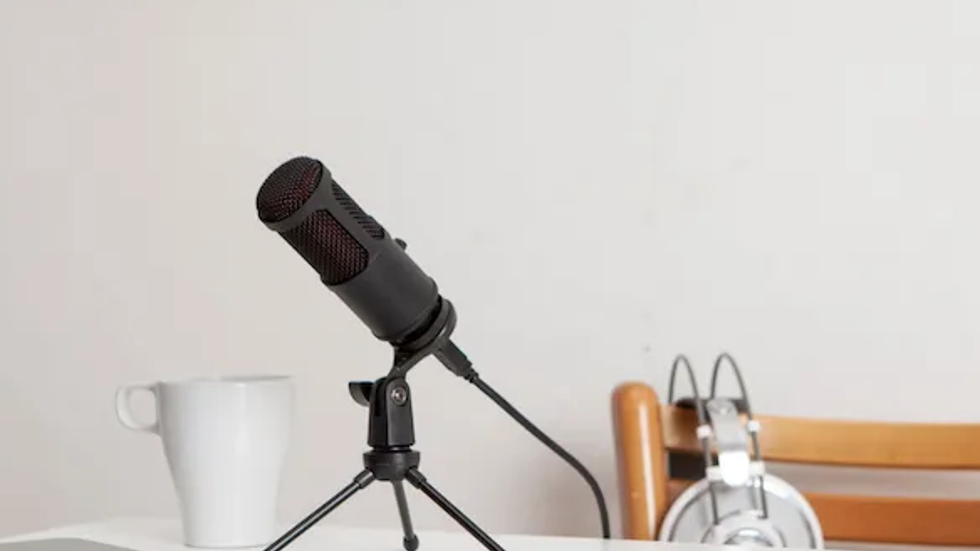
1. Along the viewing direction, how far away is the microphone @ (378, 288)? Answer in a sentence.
The microphone @ (378, 288) is at a depth of 1.24 meters.
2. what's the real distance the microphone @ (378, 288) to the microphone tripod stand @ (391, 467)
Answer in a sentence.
The distance separating the microphone @ (378, 288) and the microphone tripod stand @ (391, 467) is roughly 0.11 meters.
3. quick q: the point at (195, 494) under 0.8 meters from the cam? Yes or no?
no
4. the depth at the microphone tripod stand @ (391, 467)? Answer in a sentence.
The distance between the camera and the microphone tripod stand @ (391, 467) comes out to 1.28 meters.
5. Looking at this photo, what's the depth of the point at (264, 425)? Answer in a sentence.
The point at (264, 425) sits 1.43 meters from the camera.
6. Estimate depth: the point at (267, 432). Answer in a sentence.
In camera coordinates, the point at (267, 432) has a depth of 1.44 meters.
